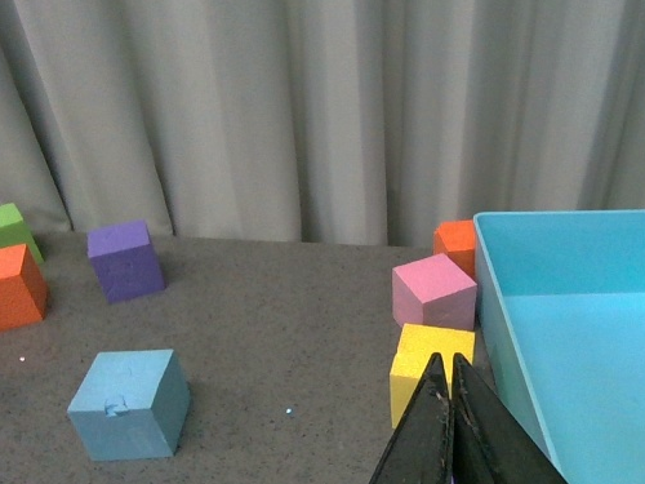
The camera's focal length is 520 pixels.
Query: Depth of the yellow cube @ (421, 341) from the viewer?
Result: 15.9 inches.
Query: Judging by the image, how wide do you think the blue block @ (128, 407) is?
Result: 3.4 inches.
